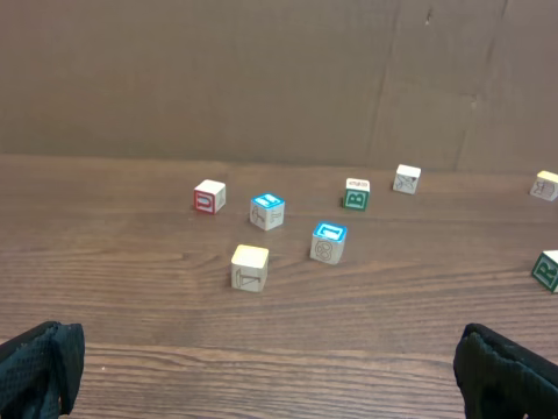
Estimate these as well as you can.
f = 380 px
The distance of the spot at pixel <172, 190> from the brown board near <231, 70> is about 20.5 cm.
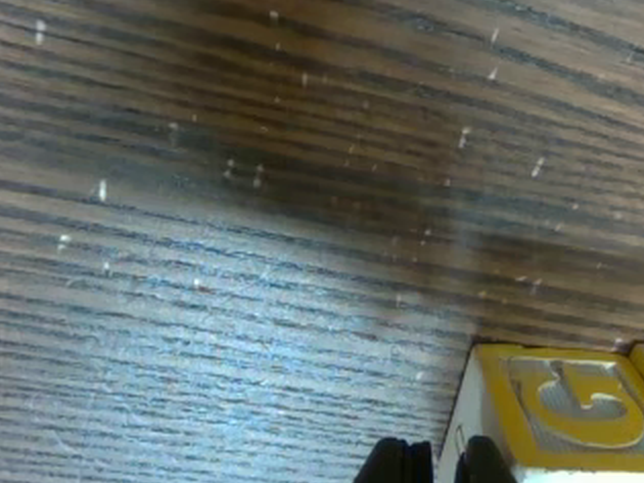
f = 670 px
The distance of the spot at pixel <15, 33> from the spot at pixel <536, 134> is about 7.3 cm.
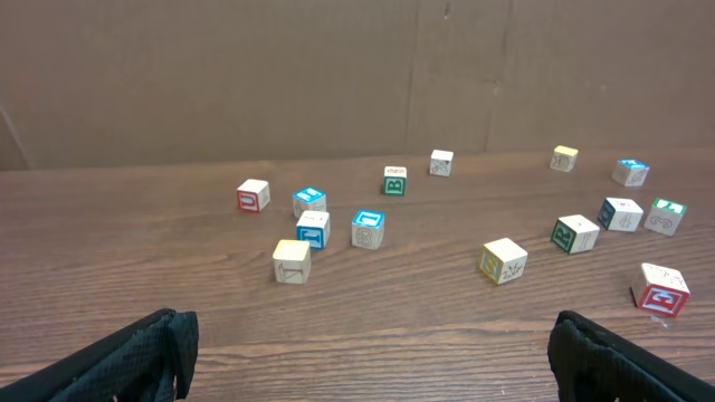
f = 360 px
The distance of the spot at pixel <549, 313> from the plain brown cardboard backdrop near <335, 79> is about 44.4 cm.
